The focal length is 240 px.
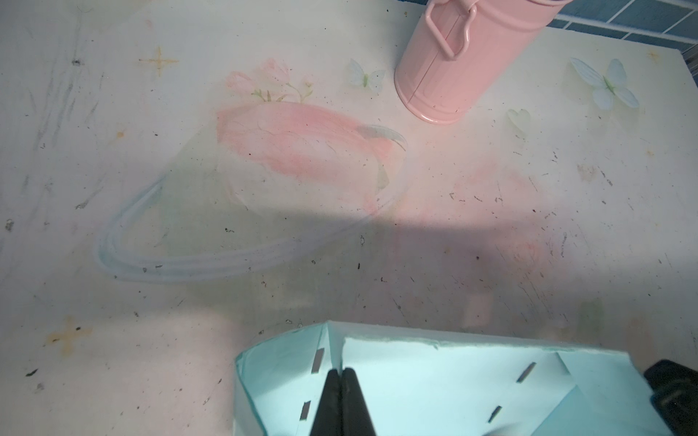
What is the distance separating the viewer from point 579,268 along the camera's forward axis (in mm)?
267

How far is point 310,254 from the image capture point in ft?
0.691

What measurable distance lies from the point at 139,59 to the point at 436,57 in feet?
0.876

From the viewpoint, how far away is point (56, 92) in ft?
0.664

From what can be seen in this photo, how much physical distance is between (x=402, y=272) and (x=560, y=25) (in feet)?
1.524

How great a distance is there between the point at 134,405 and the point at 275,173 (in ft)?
0.613

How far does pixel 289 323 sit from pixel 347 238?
82 mm

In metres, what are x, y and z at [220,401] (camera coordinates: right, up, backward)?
(-0.084, -0.108, -0.173)

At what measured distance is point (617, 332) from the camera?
25.7 cm

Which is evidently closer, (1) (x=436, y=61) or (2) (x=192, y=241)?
(2) (x=192, y=241)

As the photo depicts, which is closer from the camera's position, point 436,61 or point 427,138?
point 436,61

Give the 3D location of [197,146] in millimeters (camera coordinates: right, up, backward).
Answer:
(-124, 75, -214)

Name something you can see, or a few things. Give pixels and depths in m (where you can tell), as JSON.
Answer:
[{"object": "pink pen cup", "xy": [453, 68], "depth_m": 0.215}, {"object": "box", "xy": [453, 389]}]

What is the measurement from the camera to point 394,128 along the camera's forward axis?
261mm

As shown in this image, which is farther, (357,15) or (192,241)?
(357,15)

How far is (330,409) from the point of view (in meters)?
0.072

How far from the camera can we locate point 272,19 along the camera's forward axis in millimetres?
263

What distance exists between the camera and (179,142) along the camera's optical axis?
212 mm
